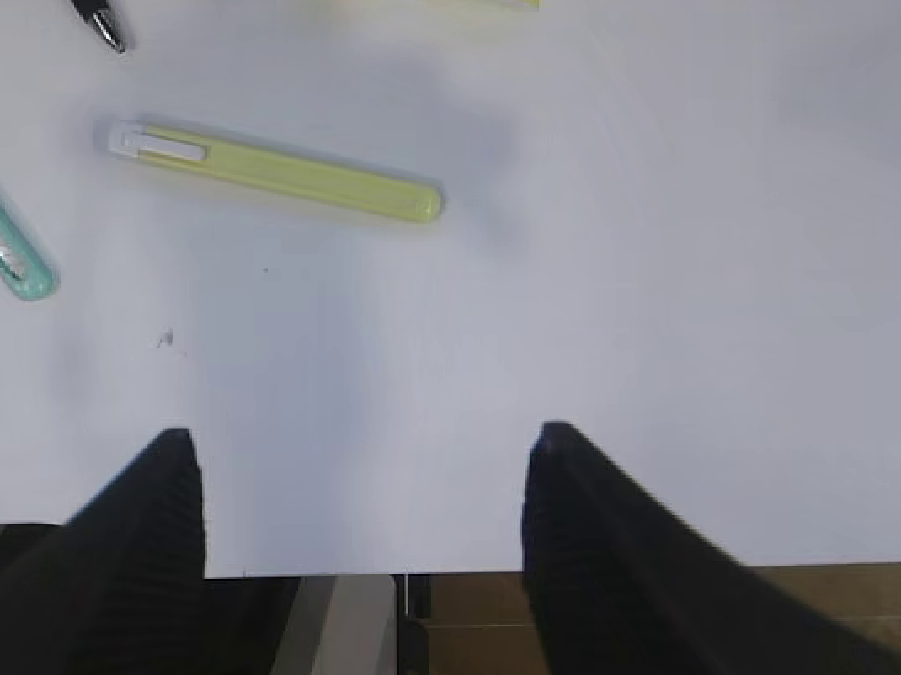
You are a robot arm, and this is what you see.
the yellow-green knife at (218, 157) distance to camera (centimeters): 31
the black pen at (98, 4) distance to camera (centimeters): 32
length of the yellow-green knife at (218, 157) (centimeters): 13
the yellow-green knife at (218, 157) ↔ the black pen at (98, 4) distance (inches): 3
